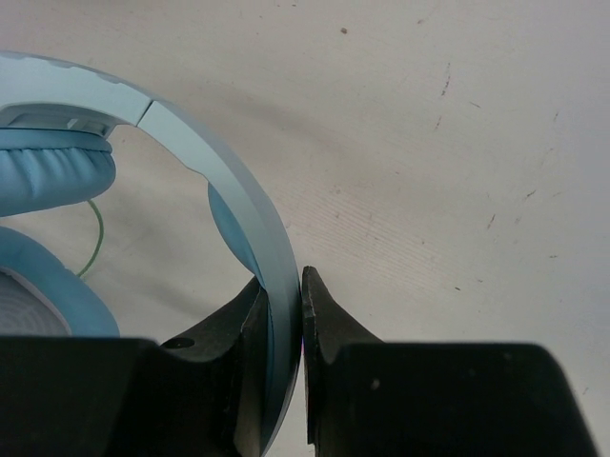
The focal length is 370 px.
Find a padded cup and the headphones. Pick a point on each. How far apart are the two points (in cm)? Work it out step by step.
Padded cup: at (51, 168), depth: about 11.7 cm
Headphones: at (62, 109), depth: about 10.8 cm
Offset across the image: about 1.8 cm
Depth offset = 11.7 - 10.8 = 0.9 cm
Straight-line distance = sqrt(offset across the image^2 + depth offset^2) = sqrt(1.8^2 + 0.9^2) = 2.0 cm
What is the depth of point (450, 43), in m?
0.355
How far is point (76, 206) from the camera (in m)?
0.361
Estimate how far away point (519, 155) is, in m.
0.345
